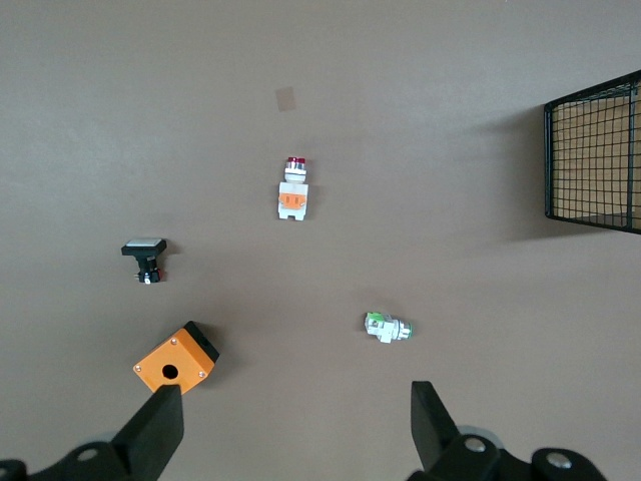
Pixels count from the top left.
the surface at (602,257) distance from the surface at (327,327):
413 millimeters.
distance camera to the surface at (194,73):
514 millimeters.
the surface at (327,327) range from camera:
579 millimeters.
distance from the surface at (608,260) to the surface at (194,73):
638 millimeters.
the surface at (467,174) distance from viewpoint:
537 millimeters.
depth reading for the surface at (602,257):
558 millimeters.
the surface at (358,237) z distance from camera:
555 millimeters.
